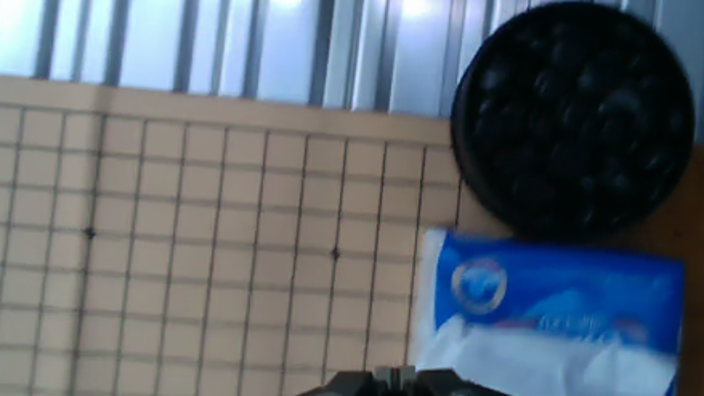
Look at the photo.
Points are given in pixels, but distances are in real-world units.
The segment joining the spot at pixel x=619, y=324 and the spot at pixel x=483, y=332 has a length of 7.6 centimeters.
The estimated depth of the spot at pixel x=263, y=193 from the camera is 43.4 centimeters.
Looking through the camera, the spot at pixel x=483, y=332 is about 38.2 centimeters away.
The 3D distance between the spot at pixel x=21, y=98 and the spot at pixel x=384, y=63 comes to 21.2 centimeters.
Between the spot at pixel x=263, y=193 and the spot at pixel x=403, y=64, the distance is 11.4 centimeters.
